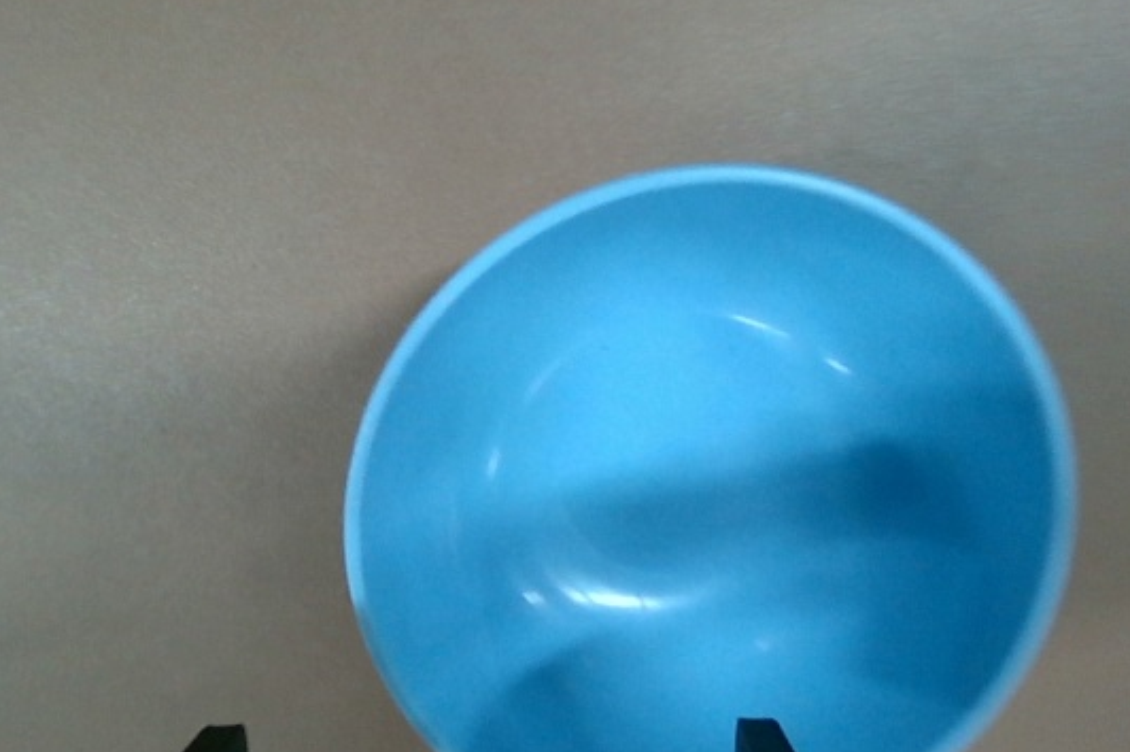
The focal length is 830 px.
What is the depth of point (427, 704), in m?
0.160
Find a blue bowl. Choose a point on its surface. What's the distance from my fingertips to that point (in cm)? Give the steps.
Where the fingertips would meet: at (496, 739), depth ≈ 16.4 cm
Blue bowl: at (714, 455), depth ≈ 20.0 cm
Forward = object depth − fingertip depth = 20.0 − 16.4 = 3.6 cm
Right of the fingertips ≈ 5.1 cm
Down from the fingertips ≈ -5.5 cm
Straight-line distance = √(forward² + right² + down²) = √(3.6² + 5.1² + (-5.5)²) = 8.3 cm
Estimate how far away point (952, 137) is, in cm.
18.9
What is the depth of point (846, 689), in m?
0.186
